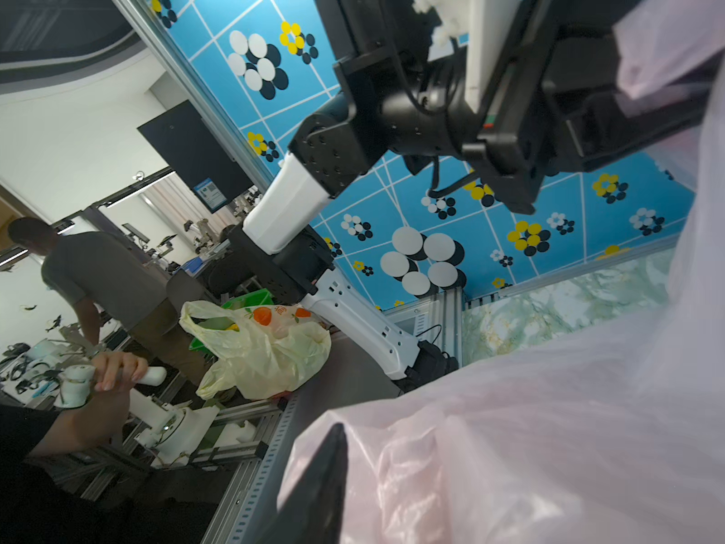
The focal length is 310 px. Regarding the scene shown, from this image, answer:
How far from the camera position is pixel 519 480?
0.464ft

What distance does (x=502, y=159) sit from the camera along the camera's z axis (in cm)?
13.3

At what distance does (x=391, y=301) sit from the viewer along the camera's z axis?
2.858ft

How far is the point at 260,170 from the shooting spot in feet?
2.38

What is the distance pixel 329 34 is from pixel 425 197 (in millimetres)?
489

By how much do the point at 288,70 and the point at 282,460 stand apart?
762 millimetres

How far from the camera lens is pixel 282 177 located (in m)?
0.33

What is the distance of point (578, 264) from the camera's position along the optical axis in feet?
2.12

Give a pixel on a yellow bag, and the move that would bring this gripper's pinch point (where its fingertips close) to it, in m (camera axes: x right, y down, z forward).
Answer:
(263,348), offset (-0.230, 0.114, 0.638)

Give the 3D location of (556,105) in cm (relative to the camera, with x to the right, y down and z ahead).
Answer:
(8.6, -6.9, 12.3)

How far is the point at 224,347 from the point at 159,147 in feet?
1.55

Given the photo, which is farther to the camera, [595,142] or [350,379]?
[350,379]

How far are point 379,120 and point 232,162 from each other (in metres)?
0.72

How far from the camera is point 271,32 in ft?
1.85

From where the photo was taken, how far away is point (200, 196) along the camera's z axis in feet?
2.82

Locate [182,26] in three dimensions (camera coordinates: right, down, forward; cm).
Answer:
(-32.8, -42.5, 60.1)

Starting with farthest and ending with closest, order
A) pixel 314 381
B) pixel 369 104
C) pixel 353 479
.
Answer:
1. pixel 314 381
2. pixel 369 104
3. pixel 353 479

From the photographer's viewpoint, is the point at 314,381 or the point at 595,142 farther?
the point at 314,381
